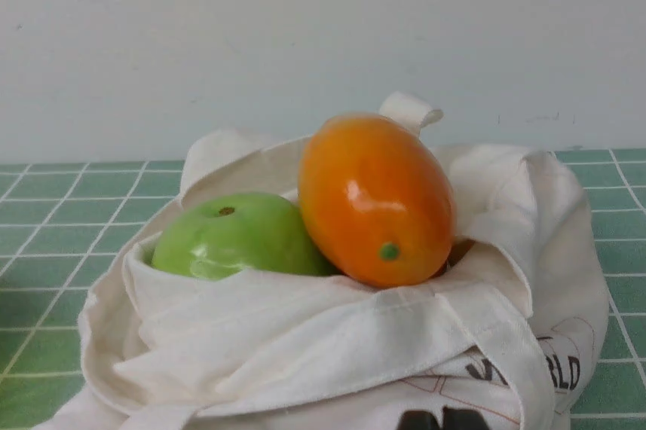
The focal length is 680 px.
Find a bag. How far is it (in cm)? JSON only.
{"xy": [261, 355], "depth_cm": 24.3}
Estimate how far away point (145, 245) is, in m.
0.295
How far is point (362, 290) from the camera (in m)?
0.252
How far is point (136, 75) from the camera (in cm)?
52.6
